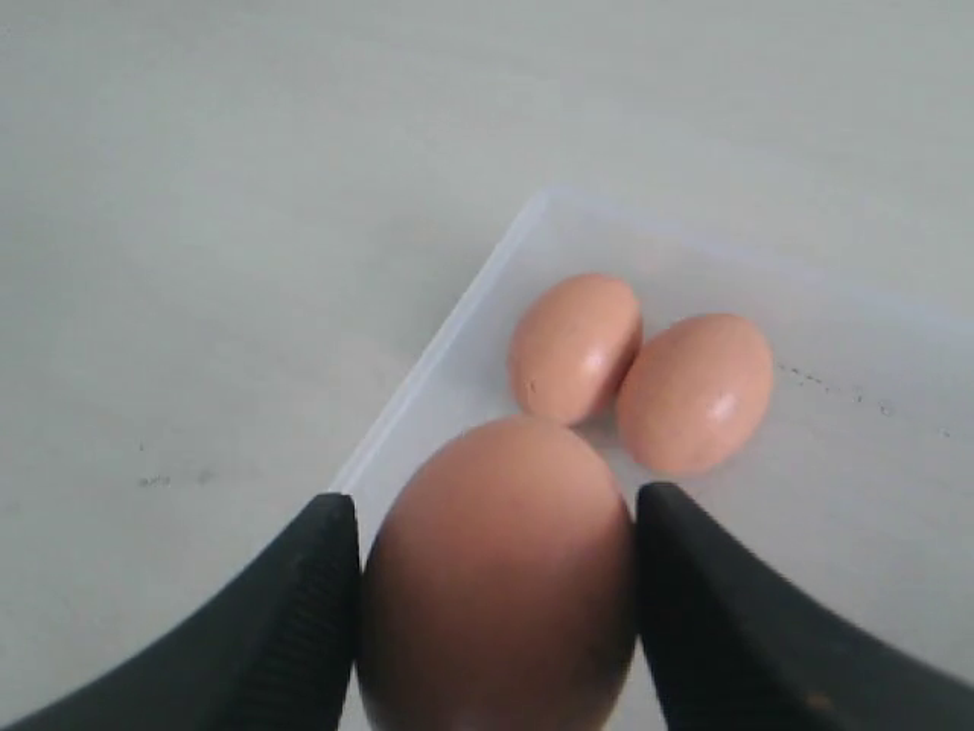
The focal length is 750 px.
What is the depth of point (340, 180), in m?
0.373
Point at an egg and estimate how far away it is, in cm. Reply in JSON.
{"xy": [498, 577], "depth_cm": 9.7}
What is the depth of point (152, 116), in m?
0.435
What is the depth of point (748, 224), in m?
0.301
